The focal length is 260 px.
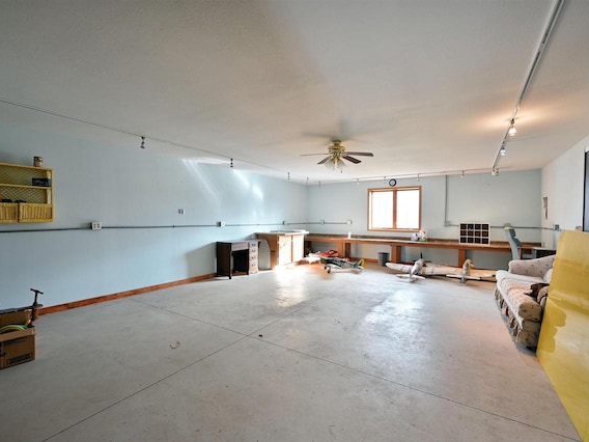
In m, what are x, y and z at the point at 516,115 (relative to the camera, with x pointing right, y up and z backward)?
(2.60, 1.23, -3.01)

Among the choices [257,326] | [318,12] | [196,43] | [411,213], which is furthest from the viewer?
[411,213]

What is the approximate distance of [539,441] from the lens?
1586 mm

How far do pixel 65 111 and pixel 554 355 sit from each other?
18.4 feet

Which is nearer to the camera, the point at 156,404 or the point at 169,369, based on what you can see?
the point at 156,404

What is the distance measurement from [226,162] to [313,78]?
397cm

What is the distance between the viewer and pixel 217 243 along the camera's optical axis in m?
6.36

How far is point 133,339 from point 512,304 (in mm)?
4466

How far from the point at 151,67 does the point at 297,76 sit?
1.21 metres

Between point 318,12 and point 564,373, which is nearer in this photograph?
point 318,12

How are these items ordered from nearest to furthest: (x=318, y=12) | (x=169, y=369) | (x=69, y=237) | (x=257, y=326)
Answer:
1. (x=318, y=12)
2. (x=169, y=369)
3. (x=257, y=326)
4. (x=69, y=237)

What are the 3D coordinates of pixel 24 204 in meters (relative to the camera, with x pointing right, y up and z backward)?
(-3.58, 0.21, -3.57)

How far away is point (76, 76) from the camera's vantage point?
237 cm

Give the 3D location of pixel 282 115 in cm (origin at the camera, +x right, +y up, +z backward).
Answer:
(-14, 126, -314)

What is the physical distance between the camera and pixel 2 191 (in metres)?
3.53

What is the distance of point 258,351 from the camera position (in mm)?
2748

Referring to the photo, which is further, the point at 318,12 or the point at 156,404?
the point at 156,404

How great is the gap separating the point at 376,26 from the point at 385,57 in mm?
354

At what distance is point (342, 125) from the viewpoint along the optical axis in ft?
11.2

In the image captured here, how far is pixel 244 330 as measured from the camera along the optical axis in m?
3.27

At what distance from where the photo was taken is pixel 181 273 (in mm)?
5667

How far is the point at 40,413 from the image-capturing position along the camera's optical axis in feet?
6.31

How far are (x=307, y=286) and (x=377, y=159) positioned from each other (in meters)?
3.00
